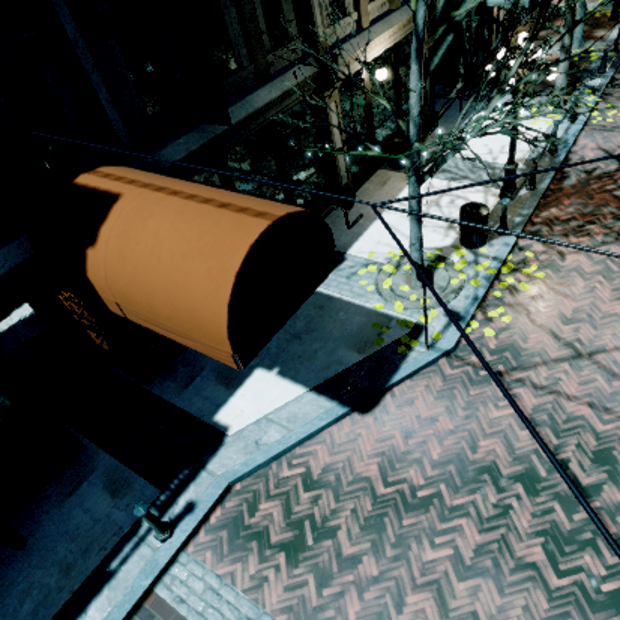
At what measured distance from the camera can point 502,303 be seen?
30.6 feet

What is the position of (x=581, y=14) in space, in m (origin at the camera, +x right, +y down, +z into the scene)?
(10.01, -10.87, 16.79)

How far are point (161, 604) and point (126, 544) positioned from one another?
1.05 m

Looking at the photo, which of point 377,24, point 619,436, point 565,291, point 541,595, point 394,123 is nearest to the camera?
point 541,595

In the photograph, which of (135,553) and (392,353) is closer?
(135,553)

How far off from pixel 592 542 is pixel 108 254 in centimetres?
708

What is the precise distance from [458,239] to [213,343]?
24.4 feet

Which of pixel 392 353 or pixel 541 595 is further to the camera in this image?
pixel 392 353

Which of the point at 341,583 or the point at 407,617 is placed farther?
the point at 341,583

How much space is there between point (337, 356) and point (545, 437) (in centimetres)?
380

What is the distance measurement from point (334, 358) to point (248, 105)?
5026mm

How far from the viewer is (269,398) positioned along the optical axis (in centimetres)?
868

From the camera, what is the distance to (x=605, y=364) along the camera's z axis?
7862mm

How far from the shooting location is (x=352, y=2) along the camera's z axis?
1079 centimetres

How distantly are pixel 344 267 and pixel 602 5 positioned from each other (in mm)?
10089

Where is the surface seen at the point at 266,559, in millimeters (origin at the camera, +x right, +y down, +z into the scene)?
(-590, 3504, 6859)

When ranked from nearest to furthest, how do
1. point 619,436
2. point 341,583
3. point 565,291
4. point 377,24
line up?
point 341,583 → point 619,436 → point 565,291 → point 377,24

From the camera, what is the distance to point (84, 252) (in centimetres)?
605

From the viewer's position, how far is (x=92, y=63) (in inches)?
273

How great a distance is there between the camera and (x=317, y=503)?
726 cm

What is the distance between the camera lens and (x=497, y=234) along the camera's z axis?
10.6 meters

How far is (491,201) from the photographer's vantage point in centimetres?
1159

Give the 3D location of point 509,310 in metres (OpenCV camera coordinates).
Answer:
(3.94, 0.01, 9.17)
